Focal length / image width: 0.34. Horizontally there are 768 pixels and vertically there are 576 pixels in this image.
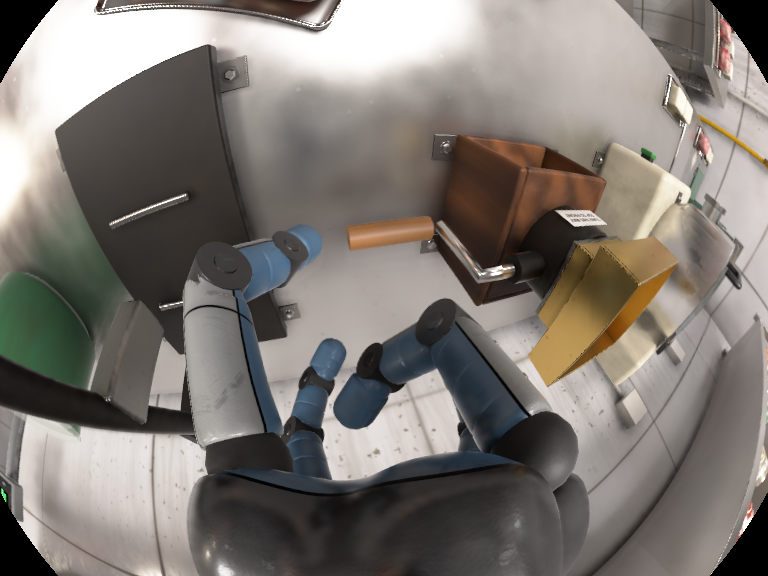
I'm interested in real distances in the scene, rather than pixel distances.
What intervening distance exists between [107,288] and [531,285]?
1.622 feet

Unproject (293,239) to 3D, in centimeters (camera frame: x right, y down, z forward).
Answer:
(-3.5, -1.9, 9.7)

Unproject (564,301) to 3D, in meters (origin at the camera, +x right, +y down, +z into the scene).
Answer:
(0.144, 0.011, 0.175)

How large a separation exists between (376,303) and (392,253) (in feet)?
0.283

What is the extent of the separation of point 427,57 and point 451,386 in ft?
0.813

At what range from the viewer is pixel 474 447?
0.096m

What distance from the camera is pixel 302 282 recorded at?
30.3cm

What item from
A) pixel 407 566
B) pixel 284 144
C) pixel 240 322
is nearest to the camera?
pixel 407 566

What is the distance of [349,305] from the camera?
0.354 metres

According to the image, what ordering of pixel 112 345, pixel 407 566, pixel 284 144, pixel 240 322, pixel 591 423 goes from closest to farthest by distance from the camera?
1. pixel 407 566
2. pixel 240 322
3. pixel 112 345
4. pixel 284 144
5. pixel 591 423

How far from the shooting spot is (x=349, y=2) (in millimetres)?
115

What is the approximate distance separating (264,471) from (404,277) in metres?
0.319

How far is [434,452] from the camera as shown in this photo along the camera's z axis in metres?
0.366

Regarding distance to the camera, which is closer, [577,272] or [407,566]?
[407,566]

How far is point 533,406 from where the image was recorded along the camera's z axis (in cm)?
4.2

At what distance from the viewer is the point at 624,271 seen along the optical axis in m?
0.103

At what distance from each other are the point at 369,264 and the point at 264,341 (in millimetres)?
198

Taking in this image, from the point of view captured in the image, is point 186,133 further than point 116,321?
Yes

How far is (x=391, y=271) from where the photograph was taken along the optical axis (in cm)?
33.2

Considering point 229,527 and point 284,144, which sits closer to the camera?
point 229,527

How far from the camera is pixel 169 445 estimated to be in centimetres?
31.7

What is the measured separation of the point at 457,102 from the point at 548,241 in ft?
0.505

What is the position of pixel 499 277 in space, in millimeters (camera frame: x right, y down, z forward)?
(87, -8, 184)
